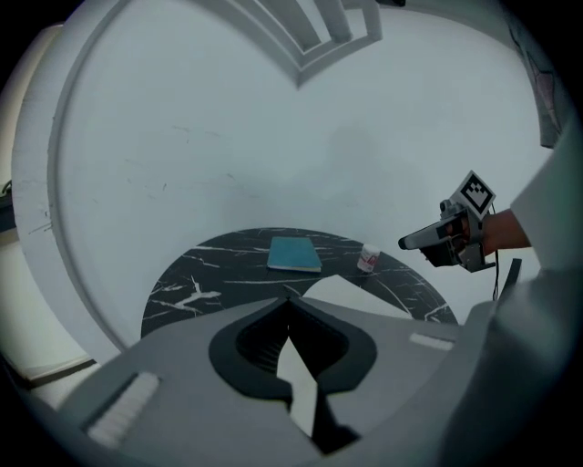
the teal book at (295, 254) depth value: 43.3 cm
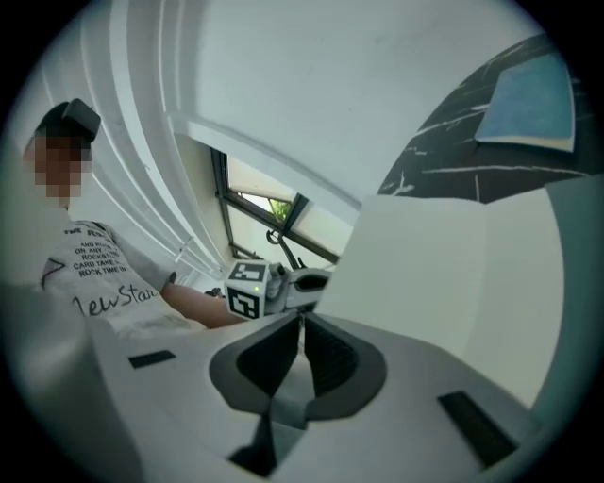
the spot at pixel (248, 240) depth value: 232.1 cm
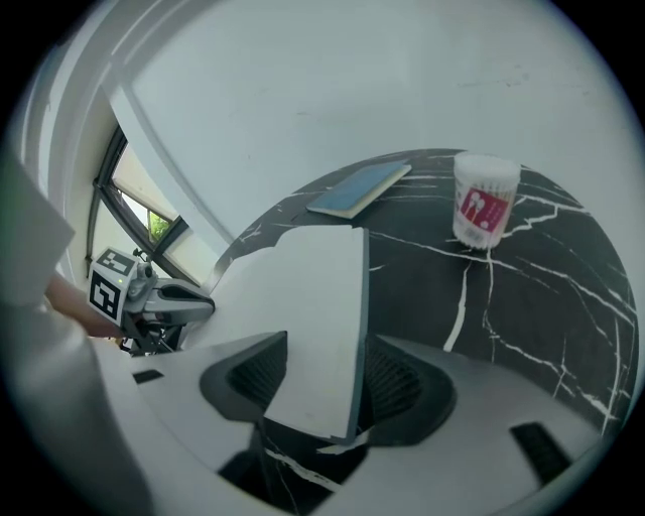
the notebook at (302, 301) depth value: 13.3 cm
